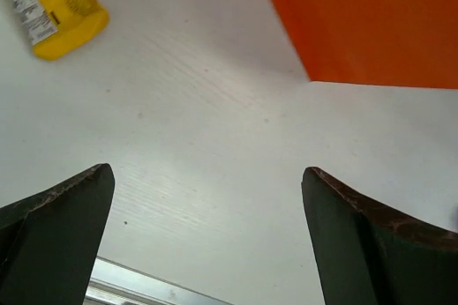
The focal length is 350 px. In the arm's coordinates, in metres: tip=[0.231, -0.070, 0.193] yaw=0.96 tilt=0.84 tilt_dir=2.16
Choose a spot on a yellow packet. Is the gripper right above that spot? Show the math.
Yellow packet: pixel (61, 16)
Spot straight below the gripper: (140, 131)
Error right in the picture ≈ -0.060 m
Error up in the picture ≈ 0.092 m
Picture right, in the arm's axes = (cos(yaw), sin(yaw)) = (cos(0.96), sin(0.96)) = (0.574, 0.819)
Picture up, in the arm's axes = (-sin(yaw), cos(yaw)) = (-0.819, 0.574)
Move = error right × picture right + error up × picture up = -0.060 × (0.574, 0.819) + 0.092 × (-0.819, 0.574) = (-0.110, 0.004) m
Target = tip + move = (0.231, -0.070) + (-0.110, 0.004) = (0.121, -0.066) m
Distance to move = √((-0.110)² + 0.004²) = 0.110 m
Lined up (within 0.02 m)? 0.110 ≥ 0.02, so no
